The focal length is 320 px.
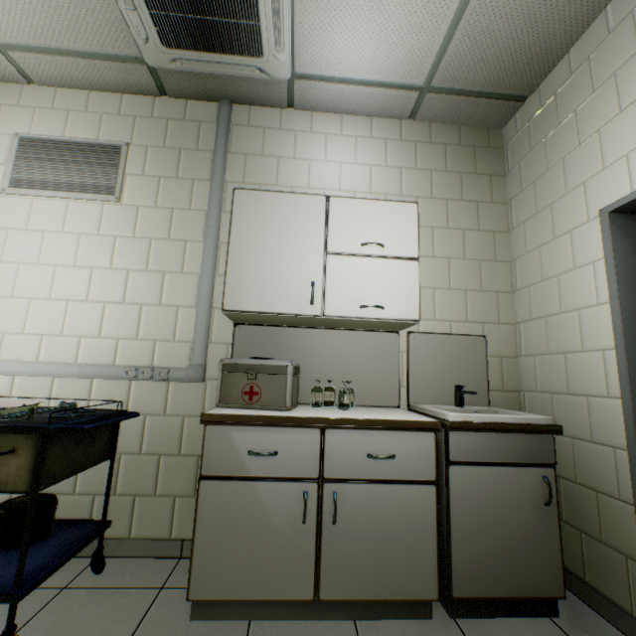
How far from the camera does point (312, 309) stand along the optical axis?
75.2 inches

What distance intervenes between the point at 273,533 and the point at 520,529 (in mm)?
1260

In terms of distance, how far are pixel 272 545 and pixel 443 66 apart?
3.10 meters

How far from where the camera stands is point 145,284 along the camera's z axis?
228 cm

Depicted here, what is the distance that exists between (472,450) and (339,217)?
154 cm

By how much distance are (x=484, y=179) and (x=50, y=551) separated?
3.67 meters

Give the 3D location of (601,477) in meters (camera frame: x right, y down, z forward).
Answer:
(1.51, 0.85, 1.69)

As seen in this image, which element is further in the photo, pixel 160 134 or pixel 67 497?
pixel 160 134

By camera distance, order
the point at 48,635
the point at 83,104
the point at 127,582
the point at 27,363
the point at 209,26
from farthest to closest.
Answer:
the point at 83,104 > the point at 27,363 > the point at 209,26 > the point at 127,582 > the point at 48,635

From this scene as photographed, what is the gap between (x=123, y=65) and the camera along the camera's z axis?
2283mm

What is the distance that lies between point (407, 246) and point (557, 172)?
1133 mm

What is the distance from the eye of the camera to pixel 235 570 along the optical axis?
4.94 feet

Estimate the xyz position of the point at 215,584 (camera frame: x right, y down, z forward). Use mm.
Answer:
(-482, 1251, 1491)

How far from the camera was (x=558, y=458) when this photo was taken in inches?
77.5

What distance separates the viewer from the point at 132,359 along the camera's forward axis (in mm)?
2188

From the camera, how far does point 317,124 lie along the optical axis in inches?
102

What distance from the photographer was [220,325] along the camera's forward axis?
2268mm

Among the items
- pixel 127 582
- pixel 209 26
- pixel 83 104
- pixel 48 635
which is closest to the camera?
pixel 48 635

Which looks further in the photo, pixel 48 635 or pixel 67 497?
pixel 67 497

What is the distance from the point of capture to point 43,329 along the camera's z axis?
2.18 metres

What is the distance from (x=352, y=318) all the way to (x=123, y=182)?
6.62ft

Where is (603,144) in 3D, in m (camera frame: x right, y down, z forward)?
(1.60, -0.97, 1.78)

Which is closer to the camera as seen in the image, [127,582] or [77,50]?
[127,582]
